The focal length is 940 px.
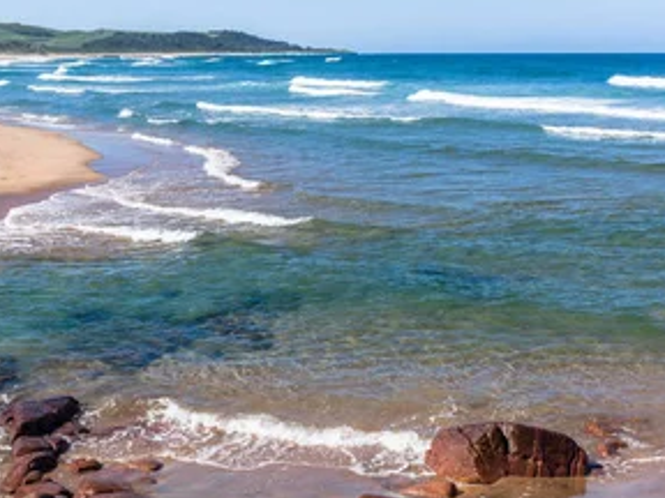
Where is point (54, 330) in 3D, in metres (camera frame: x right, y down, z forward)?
(-4.78, 1.41, 16.32)

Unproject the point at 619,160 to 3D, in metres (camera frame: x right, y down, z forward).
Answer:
(11.27, -3.48, 36.56)

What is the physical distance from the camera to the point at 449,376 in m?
14.4

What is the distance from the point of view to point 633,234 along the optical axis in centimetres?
2372

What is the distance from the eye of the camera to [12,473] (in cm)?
1113

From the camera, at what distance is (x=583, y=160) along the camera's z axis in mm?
36624

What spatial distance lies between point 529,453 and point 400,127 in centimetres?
3974

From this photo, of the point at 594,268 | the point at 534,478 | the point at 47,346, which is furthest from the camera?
the point at 594,268

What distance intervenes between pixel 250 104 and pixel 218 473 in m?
59.4

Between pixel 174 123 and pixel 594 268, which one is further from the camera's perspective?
pixel 174 123

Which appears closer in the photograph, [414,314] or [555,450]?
[555,450]

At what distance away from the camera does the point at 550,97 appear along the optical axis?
75293 millimetres

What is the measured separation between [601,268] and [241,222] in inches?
377

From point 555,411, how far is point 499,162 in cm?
2441

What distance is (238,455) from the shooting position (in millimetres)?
11953

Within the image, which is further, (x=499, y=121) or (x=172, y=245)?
(x=499, y=121)

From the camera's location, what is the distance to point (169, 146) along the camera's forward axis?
141 ft

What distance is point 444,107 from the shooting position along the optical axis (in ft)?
215

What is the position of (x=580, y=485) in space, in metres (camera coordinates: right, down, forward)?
(2.97, 2.82, 11.20)

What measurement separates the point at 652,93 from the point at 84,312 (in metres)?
69.5

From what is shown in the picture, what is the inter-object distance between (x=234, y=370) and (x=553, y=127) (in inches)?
1486

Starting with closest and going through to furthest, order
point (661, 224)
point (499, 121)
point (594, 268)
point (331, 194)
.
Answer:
point (594, 268) → point (661, 224) → point (331, 194) → point (499, 121)

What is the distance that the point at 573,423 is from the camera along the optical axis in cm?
1293
